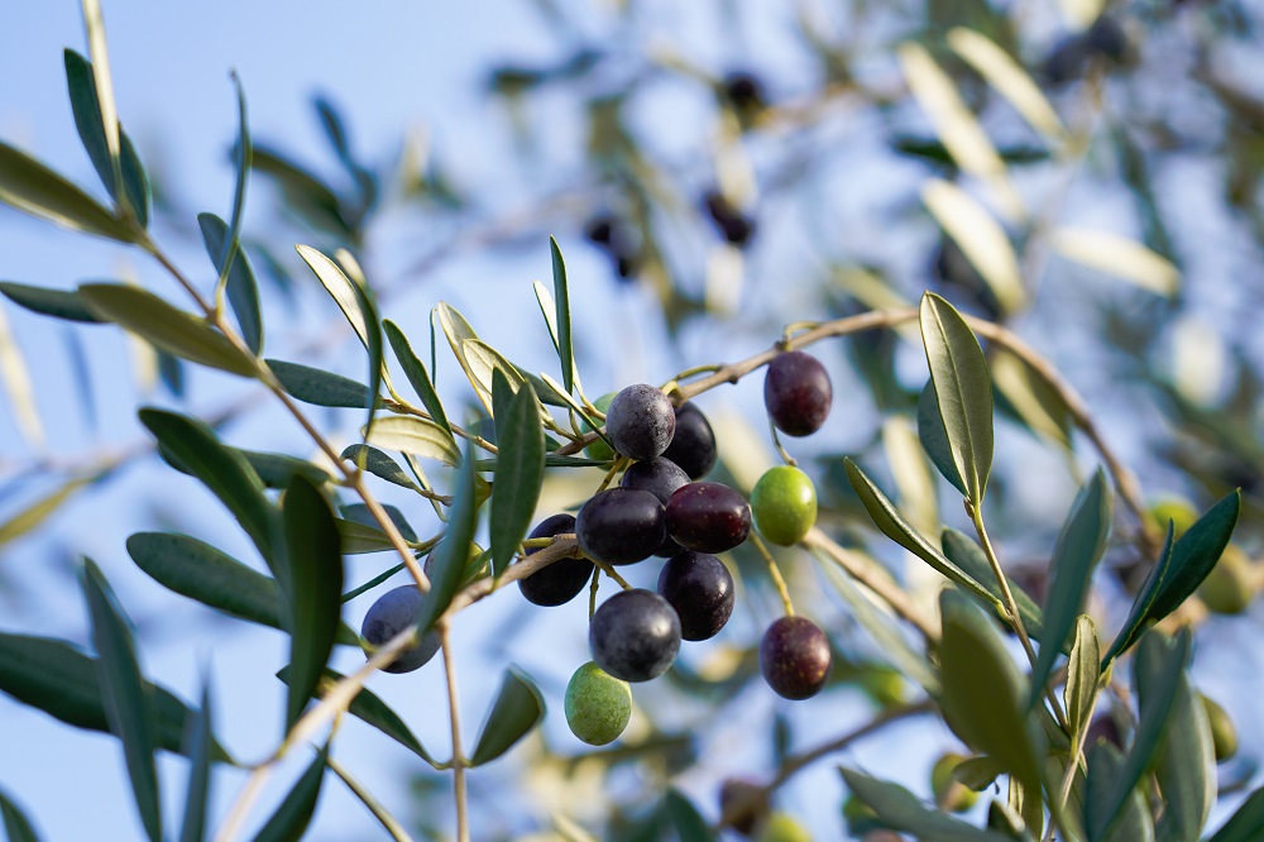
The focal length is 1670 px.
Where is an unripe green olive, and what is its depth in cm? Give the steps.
Pixel: (597, 706)
Edges: (589, 661), (604, 744)
Size in pixels = √((604 - 589)² + (744 - 661)²) = 84 px
Physical size ≈ 1.8 cm
Distance = focal length · physical size / size in pixels = 1670 · 1.8 / 84 = 35.8 cm
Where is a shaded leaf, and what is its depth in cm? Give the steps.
Pixel: (310, 588)
Edges: (287, 730), (310, 484)
Size in pixels = √((310 - 287)² + (730 - 484)²) = 247 px
Physical size ≈ 4.5 cm
Distance = focal length · physical size / size in pixels = 1670 · 4.5 / 247 = 30.4 cm
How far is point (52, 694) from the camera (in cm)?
31.8
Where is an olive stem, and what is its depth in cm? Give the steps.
Pixel: (774, 574)
Edges: (753, 532), (793, 616)
Size in pixels = √((793 - 753)² + (616 - 532)²) = 93 px
Physical size ≈ 2.2 cm
Distance = focal length · physical size / size in pixels = 1670 · 2.2 / 93 = 39.5 cm
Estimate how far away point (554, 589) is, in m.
0.361
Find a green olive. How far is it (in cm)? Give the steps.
Pixel: (784, 505)
Edges: (784, 465), (784, 545)
Size in pixels = 545 - 465 = 80 px
Physical size ≈ 1.9 cm
Distance = focal length · physical size / size in pixels = 1670 · 1.9 / 80 = 39.7 cm
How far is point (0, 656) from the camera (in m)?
0.315
